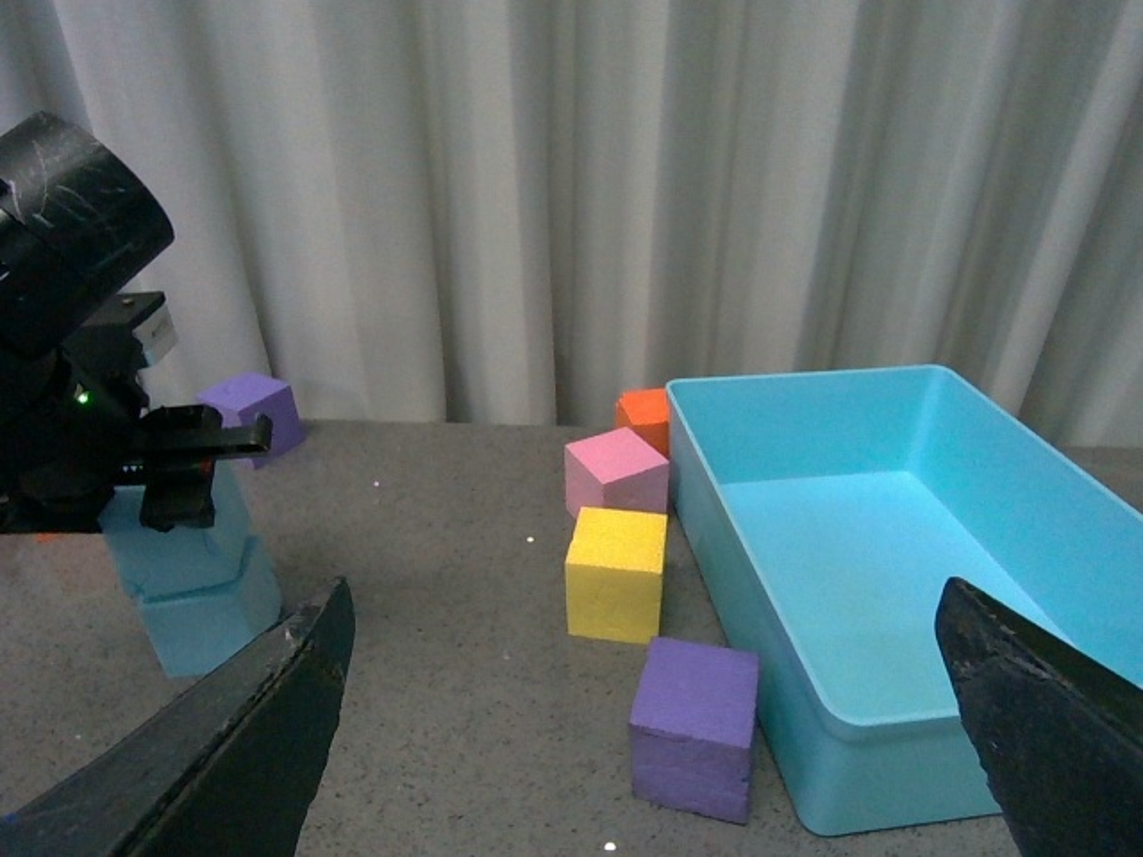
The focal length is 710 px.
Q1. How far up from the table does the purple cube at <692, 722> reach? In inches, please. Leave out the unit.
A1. 2.4

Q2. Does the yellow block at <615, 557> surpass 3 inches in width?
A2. no

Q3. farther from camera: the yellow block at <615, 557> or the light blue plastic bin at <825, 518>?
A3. light blue plastic bin

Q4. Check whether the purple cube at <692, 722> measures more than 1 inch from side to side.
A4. yes

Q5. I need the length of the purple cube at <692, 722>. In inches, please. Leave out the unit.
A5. 3.1

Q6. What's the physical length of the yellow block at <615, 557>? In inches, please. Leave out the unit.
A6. 3.2

